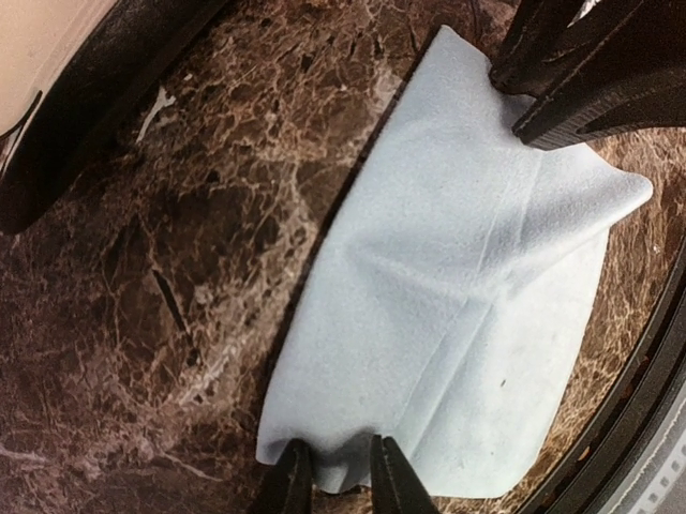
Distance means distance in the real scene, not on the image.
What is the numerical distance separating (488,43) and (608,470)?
0.179 m

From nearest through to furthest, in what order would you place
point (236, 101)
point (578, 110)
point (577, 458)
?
point (578, 110) < point (236, 101) < point (577, 458)

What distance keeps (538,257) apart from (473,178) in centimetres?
3.1

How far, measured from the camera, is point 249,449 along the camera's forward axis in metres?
0.093

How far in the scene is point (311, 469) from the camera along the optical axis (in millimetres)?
90

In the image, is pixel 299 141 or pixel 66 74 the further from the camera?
pixel 299 141

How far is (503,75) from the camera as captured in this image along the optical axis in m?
0.085

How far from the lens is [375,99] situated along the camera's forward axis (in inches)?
3.57

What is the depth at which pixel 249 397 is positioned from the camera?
0.301 ft

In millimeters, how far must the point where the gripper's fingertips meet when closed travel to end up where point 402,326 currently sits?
39

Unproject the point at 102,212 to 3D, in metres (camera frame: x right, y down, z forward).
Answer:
(-0.061, -0.012, 0.084)

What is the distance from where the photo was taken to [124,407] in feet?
0.287

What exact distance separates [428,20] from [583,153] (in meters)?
0.066

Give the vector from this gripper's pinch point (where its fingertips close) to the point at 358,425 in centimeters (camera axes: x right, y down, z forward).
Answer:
(0.4, -0.8, 0.3)

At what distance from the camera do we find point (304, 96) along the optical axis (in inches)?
3.48

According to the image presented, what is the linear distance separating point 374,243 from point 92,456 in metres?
0.109

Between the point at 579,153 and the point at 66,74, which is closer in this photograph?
the point at 66,74

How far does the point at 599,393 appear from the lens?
0.355 feet

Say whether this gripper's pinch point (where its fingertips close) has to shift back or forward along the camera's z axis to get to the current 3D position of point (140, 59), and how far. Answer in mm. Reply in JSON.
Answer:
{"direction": "back", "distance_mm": 51}

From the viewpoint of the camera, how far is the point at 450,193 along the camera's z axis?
3.71 inches

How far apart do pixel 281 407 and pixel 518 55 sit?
0.111 meters

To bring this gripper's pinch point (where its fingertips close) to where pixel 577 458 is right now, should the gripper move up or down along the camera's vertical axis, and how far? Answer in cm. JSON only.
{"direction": "down", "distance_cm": 2.6}

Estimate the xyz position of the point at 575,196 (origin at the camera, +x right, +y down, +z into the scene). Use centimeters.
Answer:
(7.7, -2.0, 9.9)

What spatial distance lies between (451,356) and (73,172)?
0.320ft

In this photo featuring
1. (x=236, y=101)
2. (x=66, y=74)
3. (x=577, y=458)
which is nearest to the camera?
(x=66, y=74)

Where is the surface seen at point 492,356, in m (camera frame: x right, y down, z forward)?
(0.047, 0.029, 0.099)

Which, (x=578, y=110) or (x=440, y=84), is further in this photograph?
(x=440, y=84)
